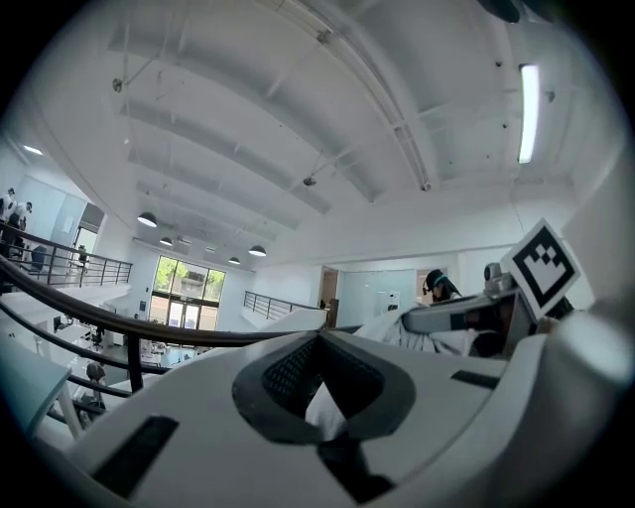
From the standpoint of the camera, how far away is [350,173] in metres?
2.567

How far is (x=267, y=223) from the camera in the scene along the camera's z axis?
481.7cm

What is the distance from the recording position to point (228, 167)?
262.8cm

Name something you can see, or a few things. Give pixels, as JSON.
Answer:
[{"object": "garment", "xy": [323, 412]}]

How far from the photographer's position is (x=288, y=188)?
10.328ft

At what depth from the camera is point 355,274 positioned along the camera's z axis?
4993mm

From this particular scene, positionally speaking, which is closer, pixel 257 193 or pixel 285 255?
pixel 257 193

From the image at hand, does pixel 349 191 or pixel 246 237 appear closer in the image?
pixel 349 191

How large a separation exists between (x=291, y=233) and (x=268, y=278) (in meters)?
2.247

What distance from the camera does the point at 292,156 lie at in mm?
2419

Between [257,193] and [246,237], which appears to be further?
[246,237]

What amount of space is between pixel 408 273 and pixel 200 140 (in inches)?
224.84

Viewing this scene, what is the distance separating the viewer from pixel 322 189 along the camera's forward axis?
323.1 cm

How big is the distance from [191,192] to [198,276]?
3.887 meters

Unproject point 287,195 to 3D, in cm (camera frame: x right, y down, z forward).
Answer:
(-82.1, -156.5, 353.7)

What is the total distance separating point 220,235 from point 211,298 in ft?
9.477

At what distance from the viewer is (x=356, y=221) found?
11.042 ft

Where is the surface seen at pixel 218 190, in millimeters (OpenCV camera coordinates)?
(-2608, -1735, 3226)
